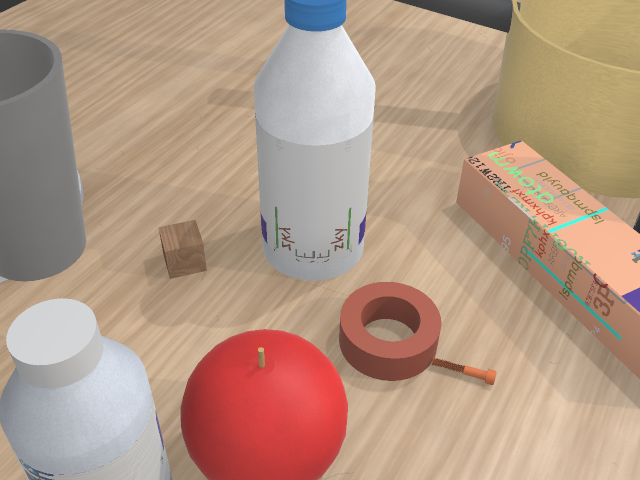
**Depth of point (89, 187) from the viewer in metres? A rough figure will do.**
Roughly 0.50 m from the viewpoint.

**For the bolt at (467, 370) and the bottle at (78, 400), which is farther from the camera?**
The bolt is further.

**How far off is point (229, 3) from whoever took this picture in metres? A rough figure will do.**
Close to 0.71 m.

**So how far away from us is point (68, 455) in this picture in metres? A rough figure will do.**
It's 0.26 m away.

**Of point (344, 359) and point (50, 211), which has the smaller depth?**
It's point (50, 211).

